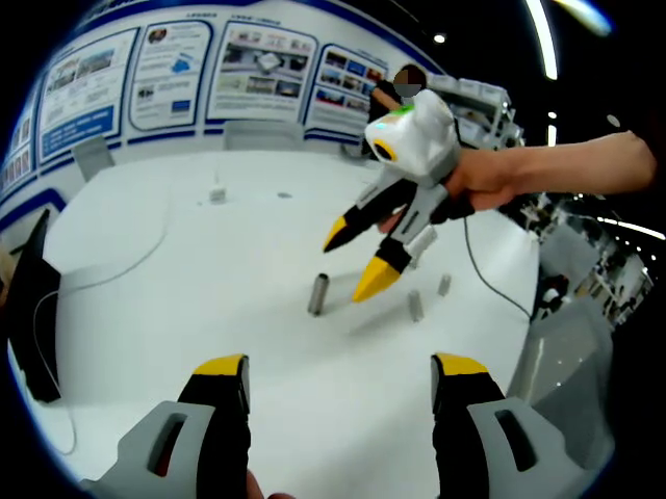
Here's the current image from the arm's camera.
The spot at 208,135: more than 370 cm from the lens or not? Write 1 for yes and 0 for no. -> 0
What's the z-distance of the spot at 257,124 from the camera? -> 87.6 cm
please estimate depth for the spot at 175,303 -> 20.8 cm
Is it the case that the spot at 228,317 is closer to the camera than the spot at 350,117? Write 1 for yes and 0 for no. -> 1
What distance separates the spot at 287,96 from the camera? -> 172.9 cm
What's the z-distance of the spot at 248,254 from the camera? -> 31.6 cm
